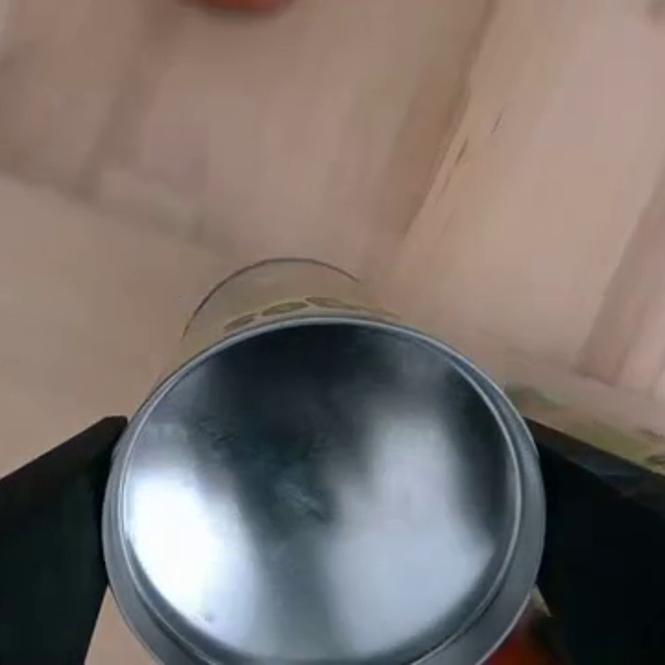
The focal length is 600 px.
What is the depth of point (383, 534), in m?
0.093
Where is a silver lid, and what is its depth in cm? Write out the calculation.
Pixel: (320, 490)
Endpoints: (109, 491), (540, 491)
Apparent size = 540 − 109 = 431 px
Actual size ≈ 6.5 cm
Distance from the camera = focal length × actual size ÷ apparent size = 600 × 6.5 ÷ 431 = 9.0 cm
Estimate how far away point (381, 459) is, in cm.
9.2
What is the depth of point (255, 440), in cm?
9.1
